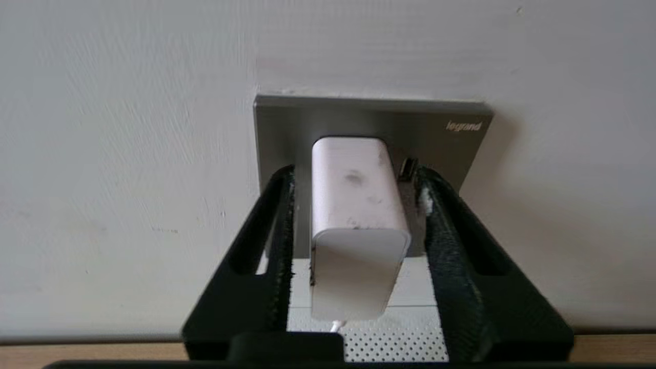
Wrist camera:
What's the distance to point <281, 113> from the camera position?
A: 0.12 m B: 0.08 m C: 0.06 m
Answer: A
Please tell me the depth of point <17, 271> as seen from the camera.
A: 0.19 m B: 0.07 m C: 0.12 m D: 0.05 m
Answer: A
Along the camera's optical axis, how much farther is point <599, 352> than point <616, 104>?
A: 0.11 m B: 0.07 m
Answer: A
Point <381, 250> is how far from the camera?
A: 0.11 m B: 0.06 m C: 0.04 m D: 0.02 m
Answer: A
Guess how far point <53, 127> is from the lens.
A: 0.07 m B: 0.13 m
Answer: B
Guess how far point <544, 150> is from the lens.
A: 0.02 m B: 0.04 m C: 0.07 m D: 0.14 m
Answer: D
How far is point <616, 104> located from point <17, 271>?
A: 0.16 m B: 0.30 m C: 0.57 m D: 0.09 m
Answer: B
